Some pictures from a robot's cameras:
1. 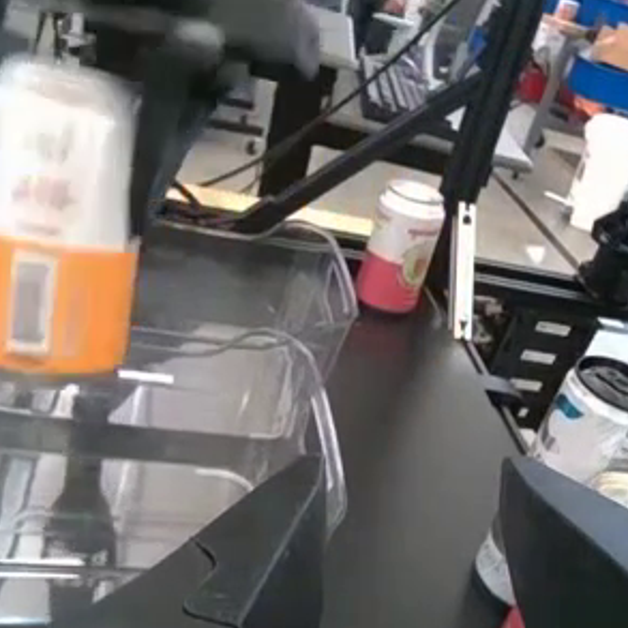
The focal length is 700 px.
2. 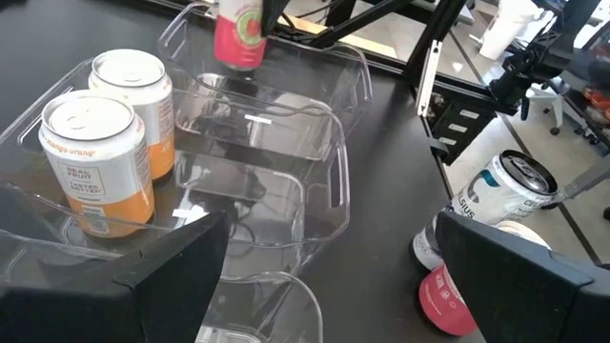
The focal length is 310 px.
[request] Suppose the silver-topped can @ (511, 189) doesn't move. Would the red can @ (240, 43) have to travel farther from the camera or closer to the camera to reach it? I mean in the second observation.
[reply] closer
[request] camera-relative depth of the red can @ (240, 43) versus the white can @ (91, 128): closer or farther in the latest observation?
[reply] farther
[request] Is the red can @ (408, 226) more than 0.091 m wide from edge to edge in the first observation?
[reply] no
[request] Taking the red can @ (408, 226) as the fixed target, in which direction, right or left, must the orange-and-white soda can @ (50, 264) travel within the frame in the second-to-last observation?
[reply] right
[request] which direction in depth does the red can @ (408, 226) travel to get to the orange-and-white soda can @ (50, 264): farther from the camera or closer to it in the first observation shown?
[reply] closer
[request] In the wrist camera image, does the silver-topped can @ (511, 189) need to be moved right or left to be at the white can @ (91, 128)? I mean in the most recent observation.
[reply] left
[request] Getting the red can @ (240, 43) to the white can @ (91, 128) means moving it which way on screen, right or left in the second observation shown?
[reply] left
